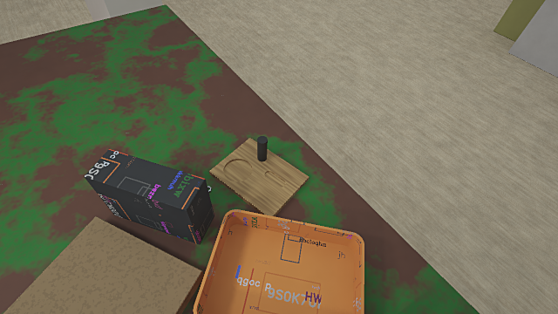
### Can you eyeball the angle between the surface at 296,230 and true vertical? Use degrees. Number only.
0

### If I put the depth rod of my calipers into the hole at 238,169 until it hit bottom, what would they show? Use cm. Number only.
0.5

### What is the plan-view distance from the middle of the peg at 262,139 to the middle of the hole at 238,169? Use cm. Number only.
4.6

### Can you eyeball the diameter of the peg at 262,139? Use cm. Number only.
1.6

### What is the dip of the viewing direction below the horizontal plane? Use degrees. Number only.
51

